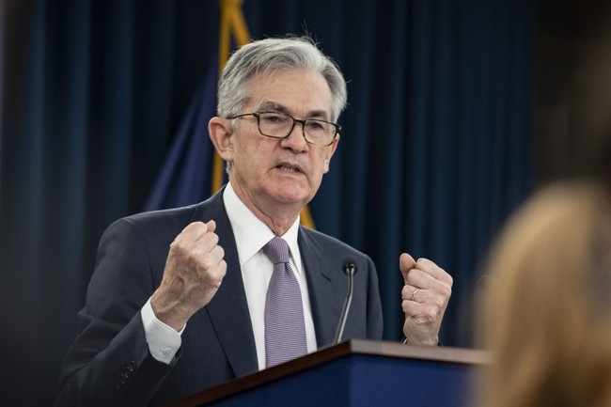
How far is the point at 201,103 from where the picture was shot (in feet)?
30.3

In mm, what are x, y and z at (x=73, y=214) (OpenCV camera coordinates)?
(-945, 46, 8719)

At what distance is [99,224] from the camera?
8953 millimetres

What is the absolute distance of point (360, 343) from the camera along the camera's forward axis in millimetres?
3922

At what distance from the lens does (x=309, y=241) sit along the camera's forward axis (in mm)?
6895

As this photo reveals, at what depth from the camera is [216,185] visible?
9.02 m

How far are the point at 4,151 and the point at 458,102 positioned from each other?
10.5 feet

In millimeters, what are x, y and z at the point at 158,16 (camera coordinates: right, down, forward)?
(-645, -820, 9367)

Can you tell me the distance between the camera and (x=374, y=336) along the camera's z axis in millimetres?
6723

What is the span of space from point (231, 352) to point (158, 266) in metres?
0.38

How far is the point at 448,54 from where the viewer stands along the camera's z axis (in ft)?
35.9

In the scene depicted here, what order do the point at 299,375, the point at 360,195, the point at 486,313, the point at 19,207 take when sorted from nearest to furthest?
1. the point at 486,313
2. the point at 299,375
3. the point at 19,207
4. the point at 360,195

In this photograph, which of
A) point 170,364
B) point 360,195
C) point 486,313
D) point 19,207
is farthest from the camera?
point 360,195

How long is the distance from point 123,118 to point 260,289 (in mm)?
2846

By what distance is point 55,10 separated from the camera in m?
8.94

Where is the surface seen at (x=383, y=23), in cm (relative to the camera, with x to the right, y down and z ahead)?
(39, -90, 1071)

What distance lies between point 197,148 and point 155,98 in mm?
306

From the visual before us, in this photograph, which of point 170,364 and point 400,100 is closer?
point 170,364

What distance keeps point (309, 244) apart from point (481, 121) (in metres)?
4.43

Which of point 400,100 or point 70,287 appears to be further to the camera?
point 400,100

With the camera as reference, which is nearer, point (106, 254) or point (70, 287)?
point (106, 254)

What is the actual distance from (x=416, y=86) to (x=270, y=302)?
465cm

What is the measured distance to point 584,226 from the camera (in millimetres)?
1846
